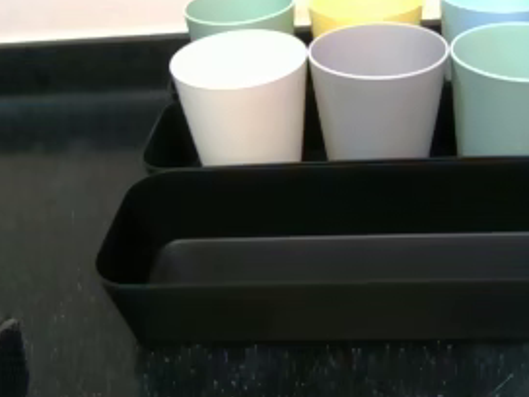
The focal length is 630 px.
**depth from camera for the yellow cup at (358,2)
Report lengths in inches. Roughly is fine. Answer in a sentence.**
The z-distance from the camera to the yellow cup at (358,2) is 17 in.

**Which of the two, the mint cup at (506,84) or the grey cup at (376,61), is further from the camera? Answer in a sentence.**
For the mint cup at (506,84) versus the grey cup at (376,61), the deeper object is the grey cup.

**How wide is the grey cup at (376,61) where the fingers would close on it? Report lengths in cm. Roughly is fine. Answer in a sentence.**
From the image, the width of the grey cup at (376,61) is estimated at 6 cm.

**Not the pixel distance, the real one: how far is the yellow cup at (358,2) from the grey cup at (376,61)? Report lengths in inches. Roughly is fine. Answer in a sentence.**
Going straight from the yellow cup at (358,2) to the grey cup at (376,61) covers 3 in.

